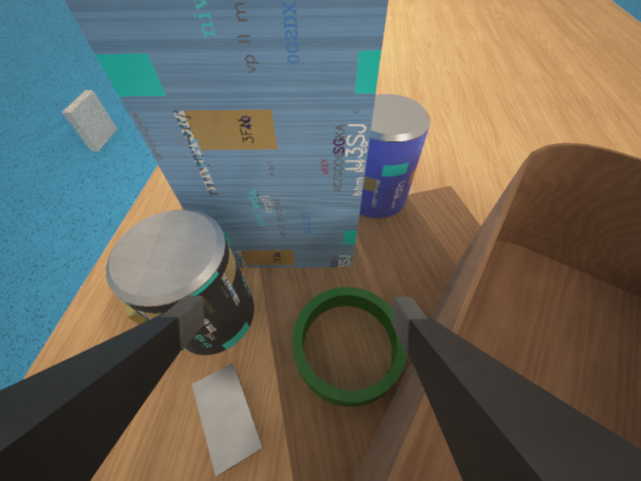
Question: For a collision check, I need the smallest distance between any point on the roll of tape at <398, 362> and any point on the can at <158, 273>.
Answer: about 42 mm

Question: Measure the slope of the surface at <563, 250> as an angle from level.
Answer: about 90°

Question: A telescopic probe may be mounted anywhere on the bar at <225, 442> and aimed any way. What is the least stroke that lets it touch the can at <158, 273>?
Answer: about 14 mm

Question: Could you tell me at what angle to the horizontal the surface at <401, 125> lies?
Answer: about 0°

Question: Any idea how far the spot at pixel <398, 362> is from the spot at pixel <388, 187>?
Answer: about 163 mm

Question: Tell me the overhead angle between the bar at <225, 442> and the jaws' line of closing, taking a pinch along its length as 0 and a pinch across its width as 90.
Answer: about 62°

